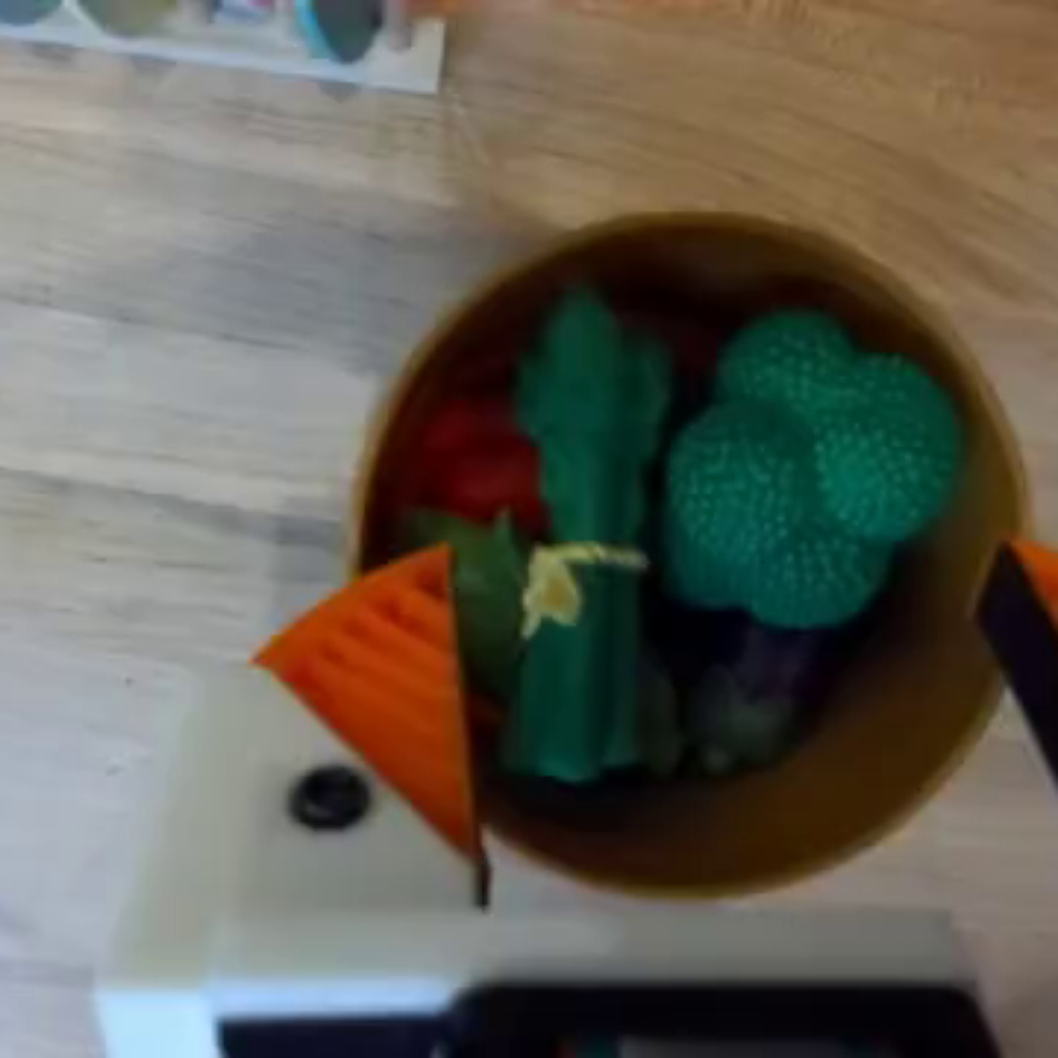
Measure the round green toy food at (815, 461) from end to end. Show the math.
Actual span ≈ 5.8 cm
Endpoints: (732, 606), (877, 357)
Span in pixels = √((877 - 732)² + (606 - 357)²) = 288 px
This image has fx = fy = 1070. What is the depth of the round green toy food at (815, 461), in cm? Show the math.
Depth = focal length · actual span / span in pixels = 1070 · 5.8 / 288 = 21.5 cm
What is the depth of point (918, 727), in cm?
23.2
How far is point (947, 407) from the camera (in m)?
0.214
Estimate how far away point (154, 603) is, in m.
0.302
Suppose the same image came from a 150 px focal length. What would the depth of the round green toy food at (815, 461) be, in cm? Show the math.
Depth = focal length · actual span / span in pixels = 150 · 5.8 / 288 = 3.0 cm
